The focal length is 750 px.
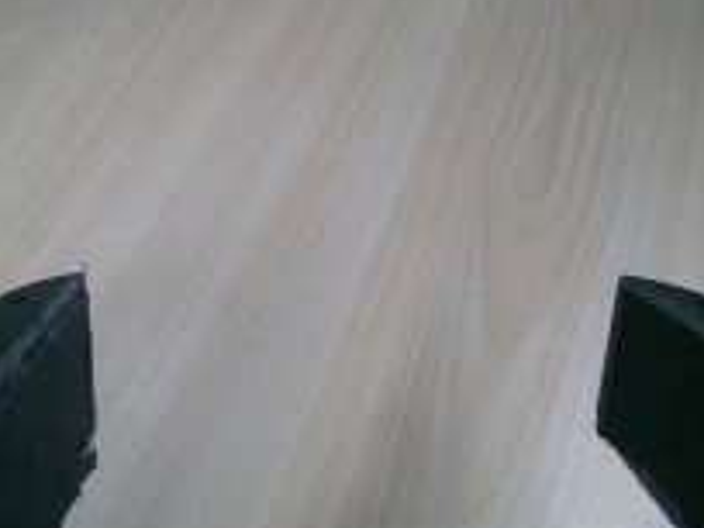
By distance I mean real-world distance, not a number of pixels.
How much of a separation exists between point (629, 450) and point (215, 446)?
9.2 centimetres

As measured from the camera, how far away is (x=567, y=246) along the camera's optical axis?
0.205 meters

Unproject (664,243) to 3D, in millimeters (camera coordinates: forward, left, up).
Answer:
(209, -83, 5)

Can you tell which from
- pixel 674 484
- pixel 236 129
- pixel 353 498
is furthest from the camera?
pixel 236 129

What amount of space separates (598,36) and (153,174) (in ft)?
0.521

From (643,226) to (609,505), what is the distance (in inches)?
3.26

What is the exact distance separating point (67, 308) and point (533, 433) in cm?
11.6

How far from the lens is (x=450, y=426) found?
0.170 m

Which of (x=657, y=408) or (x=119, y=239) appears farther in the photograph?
(x=119, y=239)

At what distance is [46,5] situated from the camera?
9.95 inches

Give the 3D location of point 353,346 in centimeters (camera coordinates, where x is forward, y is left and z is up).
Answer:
(18.0, 0.0, -2.0)

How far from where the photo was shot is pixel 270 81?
23.7 centimetres

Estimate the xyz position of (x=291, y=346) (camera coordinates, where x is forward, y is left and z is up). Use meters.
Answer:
(0.179, 0.015, -0.020)

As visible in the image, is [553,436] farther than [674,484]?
Yes

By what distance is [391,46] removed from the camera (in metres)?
0.252

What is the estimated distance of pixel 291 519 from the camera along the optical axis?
15.4 centimetres

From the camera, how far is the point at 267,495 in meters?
0.156

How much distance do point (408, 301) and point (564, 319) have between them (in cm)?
3.8

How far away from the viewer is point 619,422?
100 millimetres

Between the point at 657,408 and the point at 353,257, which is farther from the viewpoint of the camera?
the point at 353,257

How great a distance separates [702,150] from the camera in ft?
0.764

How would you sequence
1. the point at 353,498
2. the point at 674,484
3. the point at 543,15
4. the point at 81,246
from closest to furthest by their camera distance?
the point at 674,484
the point at 353,498
the point at 81,246
the point at 543,15

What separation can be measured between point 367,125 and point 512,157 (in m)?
0.043
